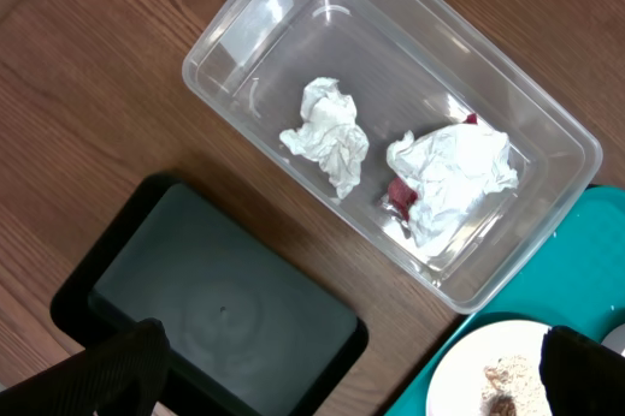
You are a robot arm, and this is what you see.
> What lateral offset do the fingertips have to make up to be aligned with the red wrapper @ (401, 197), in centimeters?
right: 4.4 cm
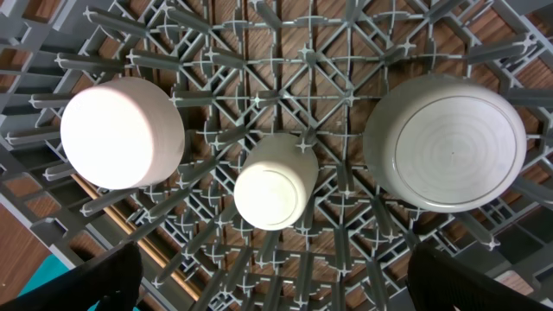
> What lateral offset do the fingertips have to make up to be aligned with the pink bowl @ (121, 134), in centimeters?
left: 14.1 cm
